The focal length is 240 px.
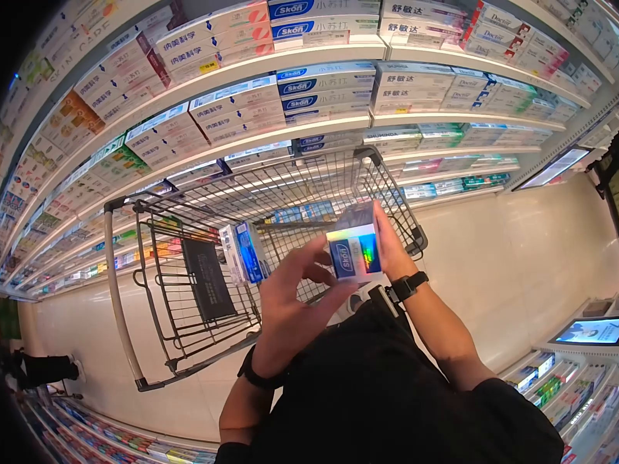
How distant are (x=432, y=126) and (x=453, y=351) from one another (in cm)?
78.4

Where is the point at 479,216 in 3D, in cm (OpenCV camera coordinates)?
(119.9, -12.4, 138.1)

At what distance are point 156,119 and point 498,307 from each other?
1.974m

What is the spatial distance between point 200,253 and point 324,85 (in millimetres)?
605

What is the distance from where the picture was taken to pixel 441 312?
33.5cm

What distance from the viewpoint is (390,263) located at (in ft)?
1.302

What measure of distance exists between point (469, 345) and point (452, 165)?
0.980 metres

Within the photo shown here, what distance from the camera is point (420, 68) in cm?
45.7

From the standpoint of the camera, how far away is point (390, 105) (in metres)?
0.577

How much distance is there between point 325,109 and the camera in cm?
57.0

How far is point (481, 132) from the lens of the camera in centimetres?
72.0

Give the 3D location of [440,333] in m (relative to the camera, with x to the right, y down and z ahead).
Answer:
(0.212, 0.168, 0.322)

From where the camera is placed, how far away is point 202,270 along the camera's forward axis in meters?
0.680

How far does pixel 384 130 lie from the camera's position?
77.2 cm

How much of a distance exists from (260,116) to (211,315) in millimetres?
562

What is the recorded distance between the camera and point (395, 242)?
1.273ft

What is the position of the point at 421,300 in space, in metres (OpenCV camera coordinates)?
(0.187, 0.116, 0.356)
